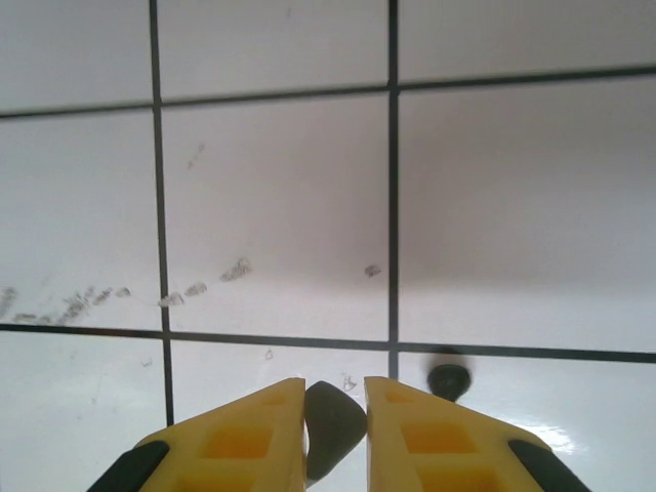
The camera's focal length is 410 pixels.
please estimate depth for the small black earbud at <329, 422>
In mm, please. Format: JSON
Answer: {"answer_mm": 95}
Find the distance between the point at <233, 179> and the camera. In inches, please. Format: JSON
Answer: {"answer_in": 6.6}
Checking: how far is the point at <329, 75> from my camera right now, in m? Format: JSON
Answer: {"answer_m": 0.157}
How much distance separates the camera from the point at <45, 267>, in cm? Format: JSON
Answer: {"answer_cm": 18.9}
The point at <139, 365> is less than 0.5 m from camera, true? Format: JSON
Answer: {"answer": true}
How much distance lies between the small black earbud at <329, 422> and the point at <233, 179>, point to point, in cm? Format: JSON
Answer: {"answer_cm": 10.9}
